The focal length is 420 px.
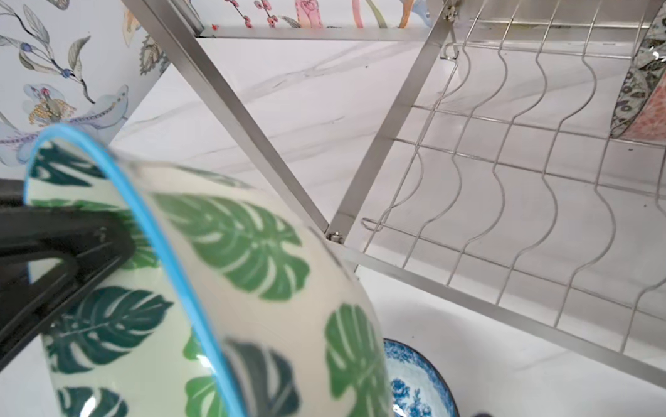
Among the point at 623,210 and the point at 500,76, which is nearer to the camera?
the point at 623,210

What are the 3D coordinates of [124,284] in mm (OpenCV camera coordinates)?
(-62, 21, 133)

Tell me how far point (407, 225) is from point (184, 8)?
0.616 m

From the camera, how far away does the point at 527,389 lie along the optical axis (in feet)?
0.954

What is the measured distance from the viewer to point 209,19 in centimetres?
78.2

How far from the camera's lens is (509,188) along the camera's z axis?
37.0cm

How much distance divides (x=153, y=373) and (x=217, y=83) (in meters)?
0.146

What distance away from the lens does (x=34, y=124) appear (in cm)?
66.5

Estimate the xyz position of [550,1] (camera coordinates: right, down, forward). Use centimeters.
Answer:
(20.7, -18.3, 37.6)

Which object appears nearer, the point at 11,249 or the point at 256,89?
the point at 11,249

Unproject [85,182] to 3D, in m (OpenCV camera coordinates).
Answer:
(-0.059, -0.006, 0.105)

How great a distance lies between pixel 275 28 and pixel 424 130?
39.5 cm

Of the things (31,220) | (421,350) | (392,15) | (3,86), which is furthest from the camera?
(3,86)

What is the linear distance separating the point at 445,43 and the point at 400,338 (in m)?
0.294

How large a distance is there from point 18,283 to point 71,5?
2.274ft

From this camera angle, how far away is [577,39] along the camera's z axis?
380mm

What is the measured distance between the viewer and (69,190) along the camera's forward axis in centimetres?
10.8

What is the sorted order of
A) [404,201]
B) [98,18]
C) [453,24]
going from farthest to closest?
[98,18] → [453,24] → [404,201]

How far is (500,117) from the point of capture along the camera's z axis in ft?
1.340

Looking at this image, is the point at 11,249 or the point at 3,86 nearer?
the point at 11,249

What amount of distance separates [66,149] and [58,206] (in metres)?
0.029

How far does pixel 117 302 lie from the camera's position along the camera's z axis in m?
0.134

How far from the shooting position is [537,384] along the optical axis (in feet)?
0.950
